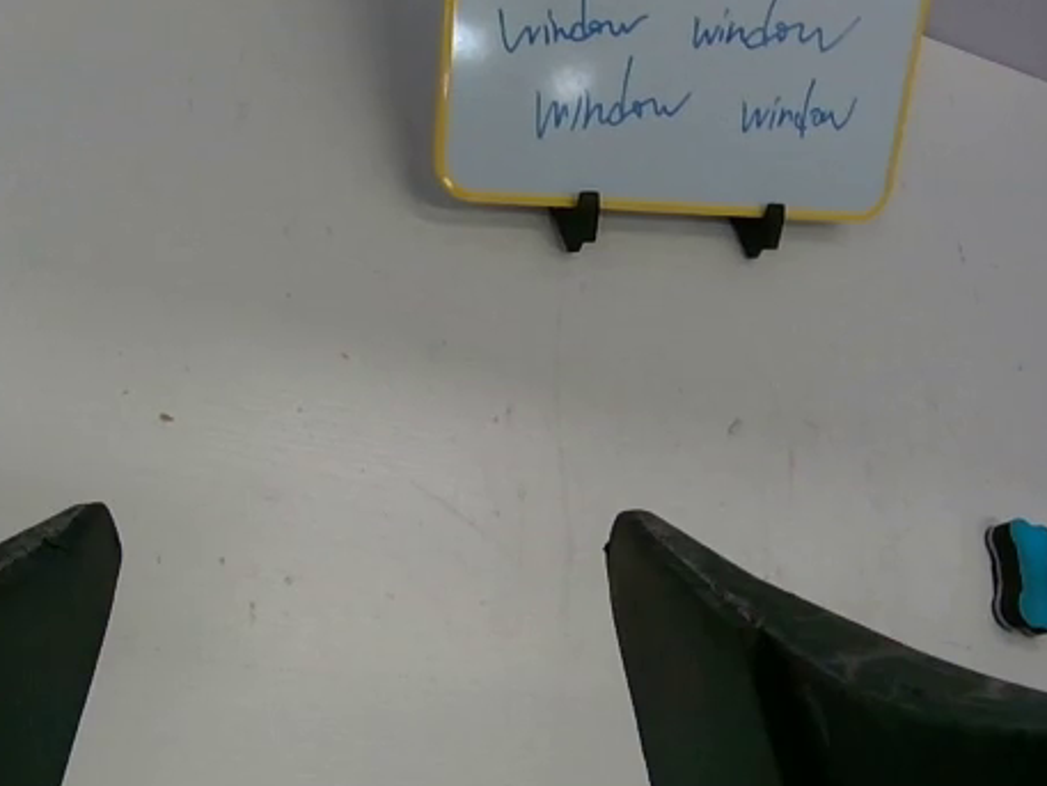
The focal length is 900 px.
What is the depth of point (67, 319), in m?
0.47
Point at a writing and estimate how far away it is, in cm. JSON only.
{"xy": [583, 113], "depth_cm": 54.8}
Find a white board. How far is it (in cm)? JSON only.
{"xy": [690, 40], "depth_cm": 55.6}
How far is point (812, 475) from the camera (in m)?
0.58
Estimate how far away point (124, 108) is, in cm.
52.5
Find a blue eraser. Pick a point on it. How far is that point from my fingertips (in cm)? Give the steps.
Where the fingertips would meet: at (358, 527), depth ≈ 14.9 cm
Blue eraser: at (1020, 548), depth ≈ 58.3 cm
Forward = object depth - fingertip depth = 58.3 - 14.9 = 43.4 cm
Right of the fingertips ≈ 41.8 cm
Down from the fingertips ≈ 6.4 cm
Total distance = √(forward² + right² + down²) = √(43.4² + 41.8² + 6.4²) = 60.6 cm
